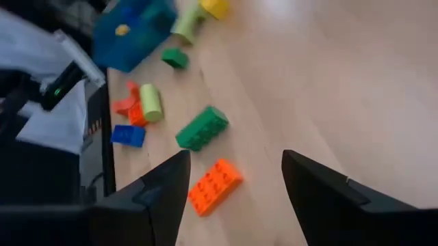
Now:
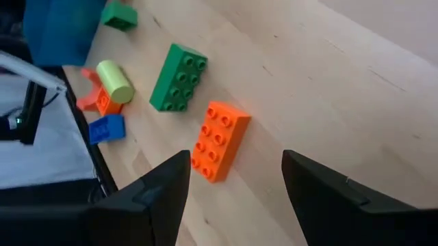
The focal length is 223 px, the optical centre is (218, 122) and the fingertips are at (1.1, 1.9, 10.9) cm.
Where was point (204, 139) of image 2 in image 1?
[205, 182]
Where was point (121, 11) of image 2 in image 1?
[178, 57]
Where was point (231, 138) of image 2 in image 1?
[225, 190]
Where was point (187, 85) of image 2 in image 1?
[207, 135]
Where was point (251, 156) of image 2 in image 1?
[233, 207]
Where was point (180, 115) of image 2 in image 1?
[193, 153]
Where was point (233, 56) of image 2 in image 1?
[248, 132]
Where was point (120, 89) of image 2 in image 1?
[154, 112]
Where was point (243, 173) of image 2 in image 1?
[222, 217]
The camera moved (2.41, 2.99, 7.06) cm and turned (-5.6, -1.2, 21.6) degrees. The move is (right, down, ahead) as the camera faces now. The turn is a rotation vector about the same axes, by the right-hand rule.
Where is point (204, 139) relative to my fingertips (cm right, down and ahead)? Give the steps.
Match in image 1: (205, 182)
Lens distortion: small
Without the rotation = (205, 182) rotated by (5.6, 1.2, -21.6) degrees = (228, 159)
Disparity in x = 228 - 204 = 24 px
Pixels from centre = 228 - 218 = 10 px
Depth = (focal length × move right - pixels from centre × move ahead) / disparity = (223 × 2.41 - 10 × 7.06) / 24 = (537.43 - 70.6) / 24 = 466.83 / 24 = 19.5 cm
Right of the camera = (x - centre x) × depth / focal length = (204 - 218) × 19.5 / 223 = -1.2 cm
Down from the camera = (y - centre y) × depth / focal length = (139 - 122) × 19.5 / 223 = 1.5 cm
Offset = (right, down, depth) - fingertips = (-1.2, 1.5, 19.5) - (1.1, 1.9, 10.9) = (-2.3, -0.4, 8.6) cm
If I closed now, would that point be between the fingertips? no
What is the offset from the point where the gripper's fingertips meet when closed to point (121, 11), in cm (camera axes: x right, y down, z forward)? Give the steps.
Match in image 1: (178, 57)
Lens distortion: small
Without the rotation = (178, 57) rotated by (5.6, 1.2, -21.6) degrees = (156, 53)
Disparity in y = 53 - 11 = 42 px
Pixels from centre = 53 - 122 = -69 px
Depth = (focal length × move down - pixels from centre × move ahead) / disparity = (223 × 2.99 - (-69) × 7.06) / 42 = (666.77 - (-487.14)) / 42 = 1153.91 / 42 = 27.5 cm
Right of the camera ≈ -12.1 cm
Down from the camera ≈ -13.9 cm
Offset = (right, down, depth) - fingertips = (-12.1, -13.9, 27.5) - (1.1, 1.9, 10.9) = (-13.2, -15.8, 16.6) cm
If I closed now, would that point be between the fingertips? no
